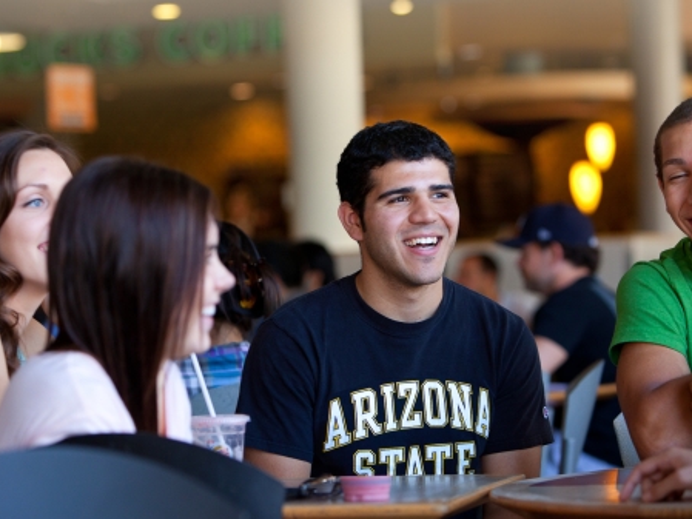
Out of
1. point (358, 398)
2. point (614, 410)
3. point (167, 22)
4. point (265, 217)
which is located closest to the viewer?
point (358, 398)

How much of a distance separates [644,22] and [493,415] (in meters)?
7.90

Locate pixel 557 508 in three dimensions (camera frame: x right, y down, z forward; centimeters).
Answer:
(30, 35, 169)

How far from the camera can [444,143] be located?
2.61 metres

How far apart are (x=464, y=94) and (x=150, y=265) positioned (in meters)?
11.7

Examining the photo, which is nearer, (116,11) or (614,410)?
(614,410)

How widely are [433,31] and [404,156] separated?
757 centimetres

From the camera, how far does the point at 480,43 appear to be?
36.6 feet

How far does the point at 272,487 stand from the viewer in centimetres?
145

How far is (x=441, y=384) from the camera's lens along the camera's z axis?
248cm

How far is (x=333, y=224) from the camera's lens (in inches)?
314

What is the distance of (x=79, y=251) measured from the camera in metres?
1.51

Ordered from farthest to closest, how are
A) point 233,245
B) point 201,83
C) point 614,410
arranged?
1. point 201,83
2. point 614,410
3. point 233,245

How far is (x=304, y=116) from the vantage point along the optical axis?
802 cm

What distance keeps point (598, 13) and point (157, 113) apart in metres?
5.93

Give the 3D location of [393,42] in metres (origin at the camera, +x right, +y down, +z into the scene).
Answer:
(0.40, -1.84, 10.08)

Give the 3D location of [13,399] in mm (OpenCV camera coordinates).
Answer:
(-423, 178, 1496)

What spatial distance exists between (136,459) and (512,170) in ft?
49.7

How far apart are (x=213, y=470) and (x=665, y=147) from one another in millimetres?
1372

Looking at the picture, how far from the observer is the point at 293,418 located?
2.44 m

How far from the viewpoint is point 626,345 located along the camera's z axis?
7.86 feet

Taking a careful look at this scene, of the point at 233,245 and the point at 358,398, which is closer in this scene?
the point at 358,398

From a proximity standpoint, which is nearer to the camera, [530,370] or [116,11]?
[530,370]
